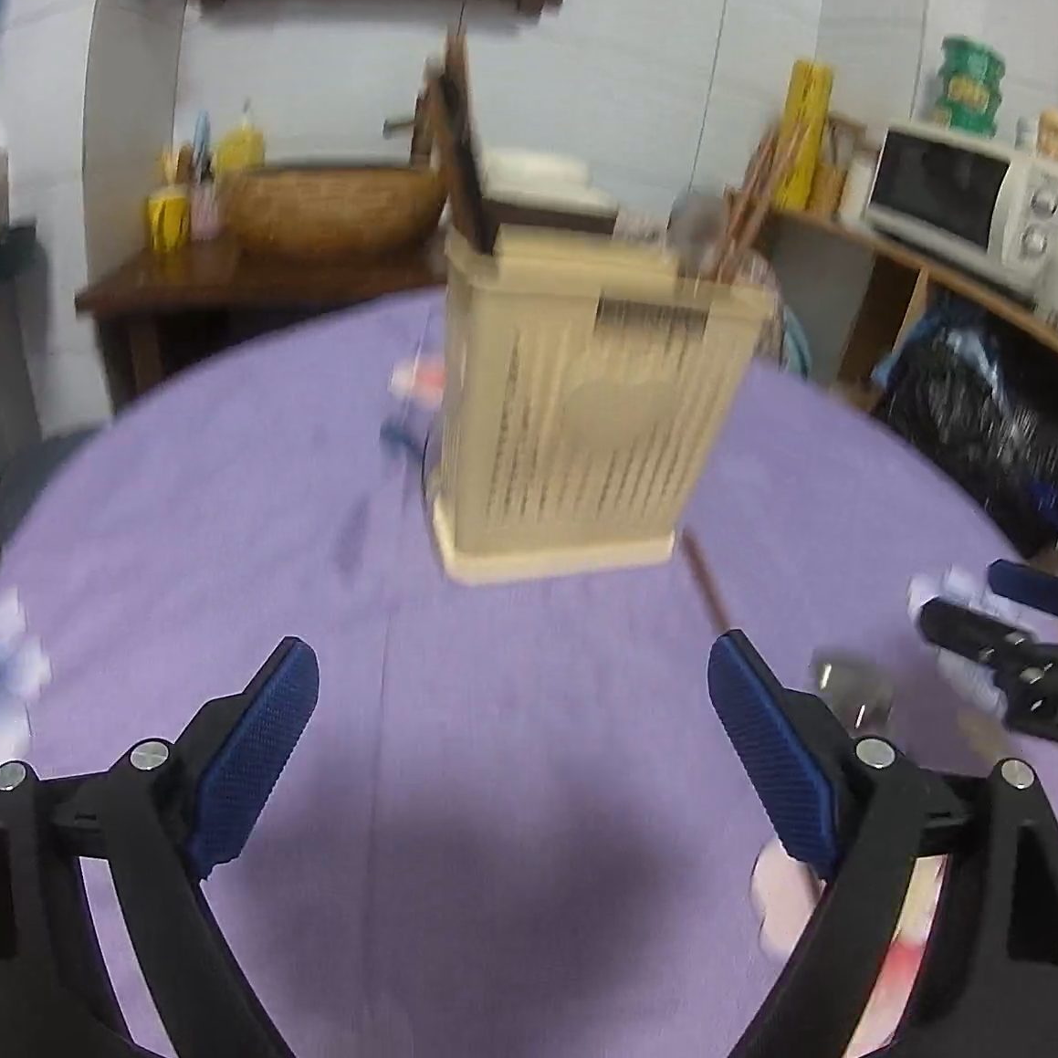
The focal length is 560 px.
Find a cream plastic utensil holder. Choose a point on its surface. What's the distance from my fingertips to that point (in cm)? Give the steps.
Where the fingertips would meet: pixel (511, 633), depth ≈ 13.1 cm
Cream plastic utensil holder: pixel (594, 371), depth ≈ 22.3 cm
Ahead = object depth - fingertip depth = 22.3 - 13.1 = 9.2 cm
Right of the fingertips ≈ 3.3 cm
Down from the fingertips ≈ -8.2 cm
Straight-line distance = √(ahead² + right² + down²) = √(9.2² + 3.3² + (-8.2)²) = 12.8 cm
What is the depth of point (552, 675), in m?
0.238
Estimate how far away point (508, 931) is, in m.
0.145
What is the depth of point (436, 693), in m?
0.222
